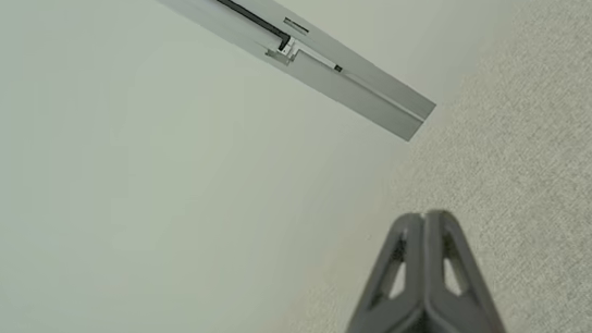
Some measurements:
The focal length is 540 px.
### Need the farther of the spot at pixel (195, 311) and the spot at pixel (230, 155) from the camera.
the spot at pixel (195, 311)

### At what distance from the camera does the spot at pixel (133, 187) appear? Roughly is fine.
around 93 centimetres

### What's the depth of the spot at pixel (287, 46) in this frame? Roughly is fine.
around 77 centimetres

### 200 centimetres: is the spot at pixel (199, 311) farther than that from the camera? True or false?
false

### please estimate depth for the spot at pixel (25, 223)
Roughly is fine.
around 99 centimetres

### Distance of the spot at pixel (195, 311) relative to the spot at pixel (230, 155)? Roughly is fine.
around 36 centimetres

